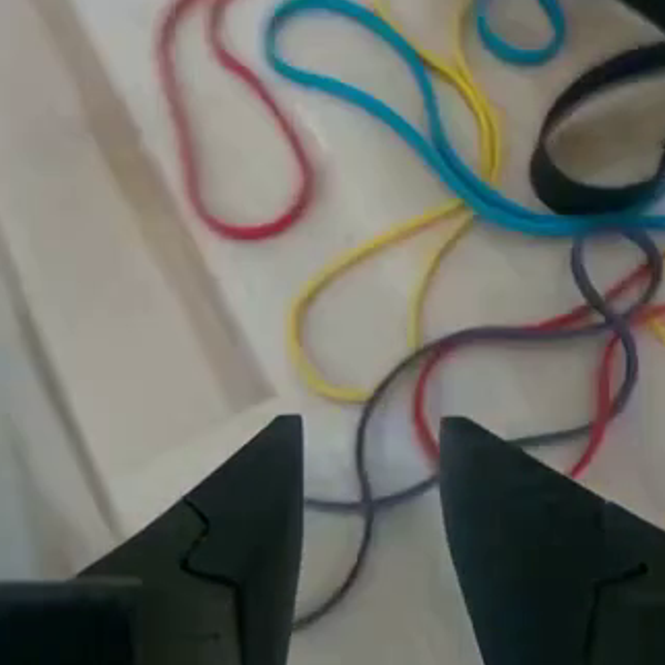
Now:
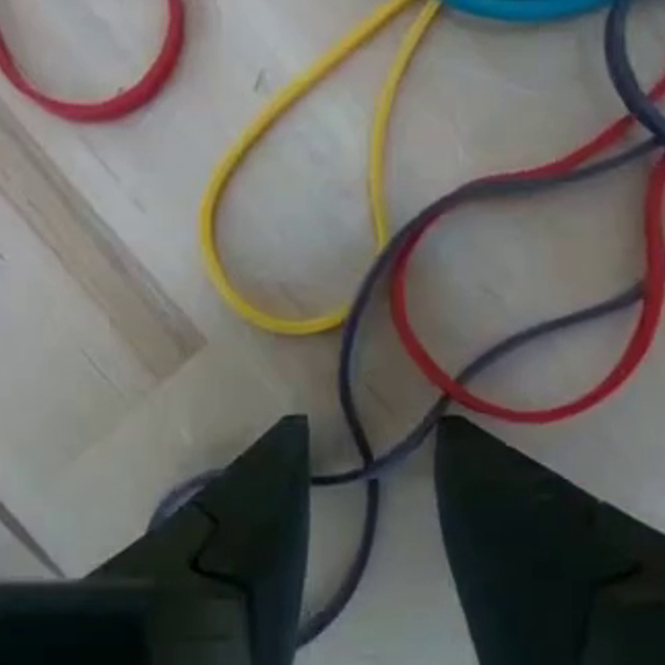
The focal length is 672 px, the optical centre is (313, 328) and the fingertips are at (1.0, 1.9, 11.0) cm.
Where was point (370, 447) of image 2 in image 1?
[370, 486]
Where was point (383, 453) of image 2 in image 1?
[380, 495]
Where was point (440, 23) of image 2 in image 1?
[473, 226]
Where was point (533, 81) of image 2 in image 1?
[528, 272]
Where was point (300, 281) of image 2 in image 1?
[347, 366]
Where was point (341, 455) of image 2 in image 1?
[350, 491]
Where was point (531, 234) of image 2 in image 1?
[520, 372]
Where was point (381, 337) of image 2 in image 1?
[396, 418]
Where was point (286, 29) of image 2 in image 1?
[372, 210]
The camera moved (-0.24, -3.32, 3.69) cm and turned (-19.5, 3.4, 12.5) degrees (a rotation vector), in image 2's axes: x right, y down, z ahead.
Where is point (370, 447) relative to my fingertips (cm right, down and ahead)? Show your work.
Match in image 1: (370, 486)
Lens distortion: small
Corrected for the turn = (370, 486) rotated by (19.5, -3.4, -12.5) degrees = (337, 244)
Disparity in y = 244 - 447 = -203 px
Pixels from centre = 244 - 328 = -84 px
Depth = (focal length * move down - pixels from centre * move ahead) / disparity = (672 * (-3.32) - (-84) * 3.69) / (-203) = (-2231.04 - (-309.96)) / (-203) = -1921.08 / (-203) = 9.5 cm
Right of the camera = (x - centre x) * depth / focal length = (370 - 313) * 9.5 / 672 = 0.8 cm
Down from the camera = (y - centre y) * depth / focal length = (447 - 328) * 9.5 / 672 = 1.7 cm
Offset = (right, down, depth) - fingertips = (0.8, 1.7, 9.5) - (1.0, 1.9, 11.0) = (-0.2, -0.2, -1.5) cm
If I closed now, would that point be between the fingertips? yes
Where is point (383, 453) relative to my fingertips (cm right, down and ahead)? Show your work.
Match in image 1: (380, 495)
Lens distortion: small
Corrected for the turn = (380, 495) rotated by (19.5, -3.4, -12.5) degrees = (348, 251)
Disparity in y = 251 - 453 = -202 px
Pixels from centre = 251 - 328 = -77 px
Depth = (focal length * move down - pixels from centre * move ahead) / disparity = (672 * (-3.32) - (-77) * 3.69) / (-202) = (-2231.04 - (-284.13)) / (-202) = -1946.91 / (-202) = 9.6 cm
Right of the camera = (x - centre x) * depth / focal length = (383 - 313) * 9.6 / 672 = 1.0 cm
Down from the camera = (y - centre y) * depth / focal length = (453 - 328) * 9.6 / 672 = 1.8 cm
Offset = (right, down, depth) - fingertips = (1.0, 1.8, 9.6) - (1.0, 1.9, 11.0) = (0.0, -0.1, -1.4) cm
If I closed now, would that point be between the fingertips? yes
